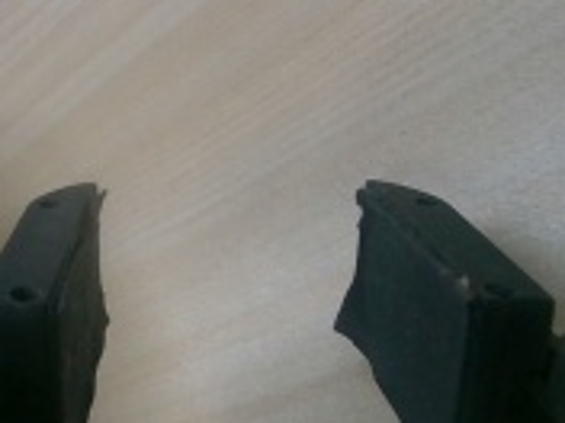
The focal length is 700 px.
Query: Compute the depth of the spot at pixel (508, 306) in camera coordinates. Give it in m. Tell me briefly.
Result: That's 0.072m.
Query: Depth to the spot at pixel (373, 184), please. Give it in m. Tell me briefly.
Result: 0.110m or so.
Query: Please tell me the depth of the spot at pixel (4, 411) as seen from the camera. Give it in m. Tell me briefly.
Result: I'd estimate 0.072m.
Query: The spot at pixel (4, 411) to the spot at pixel (508, 306), how far (m)? Tell me briefly.
Result: Estimated: 0.053m.
Query: is the spot at pixel (345, 402) more distant from the lens than the spot at pixel (52, 322)
Result: Yep
Query: For this image, is the camera closer to the spot at pixel (431, 315) or not, when compared with the spot at pixel (508, 155)?
Result: Yep
Query: What is the direct line distance between the spot at pixel (373, 184) and the spot at pixel (431, 315) (m)? Tell me briefly.
Result: My estimate is 0.035m.
